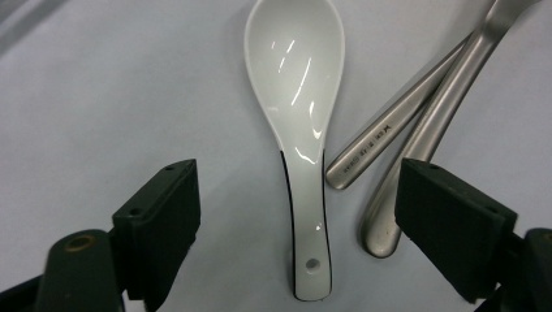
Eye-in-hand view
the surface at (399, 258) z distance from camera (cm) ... 13
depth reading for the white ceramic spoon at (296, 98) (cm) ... 13
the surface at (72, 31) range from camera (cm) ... 13
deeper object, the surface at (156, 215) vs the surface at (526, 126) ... surface at (526, 126)
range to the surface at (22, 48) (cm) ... 13
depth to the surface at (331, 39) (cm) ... 13
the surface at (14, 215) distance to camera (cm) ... 13
